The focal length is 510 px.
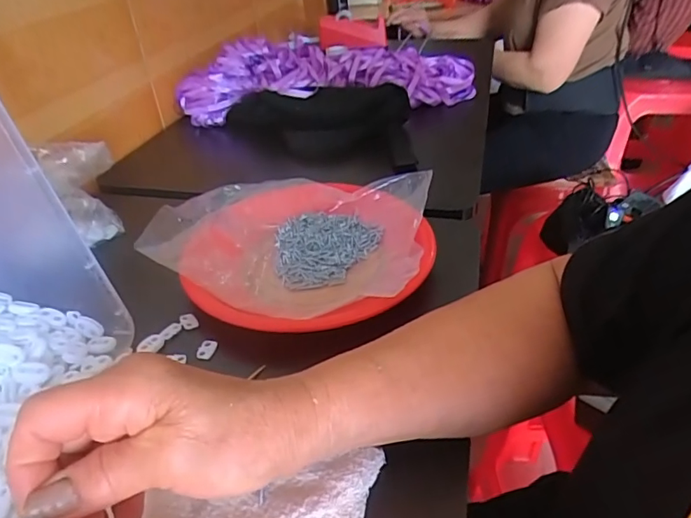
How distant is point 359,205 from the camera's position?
21.51 inches

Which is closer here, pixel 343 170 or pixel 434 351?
pixel 434 351

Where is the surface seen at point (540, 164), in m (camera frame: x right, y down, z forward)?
(0.458, -0.222, 1.201)

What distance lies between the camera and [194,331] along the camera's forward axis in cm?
42.8

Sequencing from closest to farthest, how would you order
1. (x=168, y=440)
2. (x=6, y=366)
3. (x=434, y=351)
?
(x=168, y=440) < (x=434, y=351) < (x=6, y=366)

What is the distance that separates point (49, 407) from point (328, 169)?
557mm

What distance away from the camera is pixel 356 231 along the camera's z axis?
0.525m

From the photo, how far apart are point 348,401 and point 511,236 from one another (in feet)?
3.837

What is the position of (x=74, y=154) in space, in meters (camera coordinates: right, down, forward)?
(-0.297, -0.114, 0.562)

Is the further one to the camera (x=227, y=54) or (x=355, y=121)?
(x=227, y=54)

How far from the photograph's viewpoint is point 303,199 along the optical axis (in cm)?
56.1

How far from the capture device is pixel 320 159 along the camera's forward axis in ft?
2.318

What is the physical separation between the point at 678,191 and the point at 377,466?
1464 millimetres

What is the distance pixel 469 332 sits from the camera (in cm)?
31.4

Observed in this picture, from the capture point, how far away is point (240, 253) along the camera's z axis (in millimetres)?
495

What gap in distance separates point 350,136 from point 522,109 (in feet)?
2.384

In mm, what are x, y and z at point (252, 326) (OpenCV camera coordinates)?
(-72, 52, 399)

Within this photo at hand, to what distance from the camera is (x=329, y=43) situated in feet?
3.860

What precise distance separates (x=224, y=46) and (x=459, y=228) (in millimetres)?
462

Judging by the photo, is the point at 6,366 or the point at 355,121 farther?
the point at 355,121

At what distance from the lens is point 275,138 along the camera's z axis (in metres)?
0.723

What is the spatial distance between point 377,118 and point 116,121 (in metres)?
0.431

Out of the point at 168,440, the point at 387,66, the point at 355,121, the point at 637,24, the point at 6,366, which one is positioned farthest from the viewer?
the point at 637,24
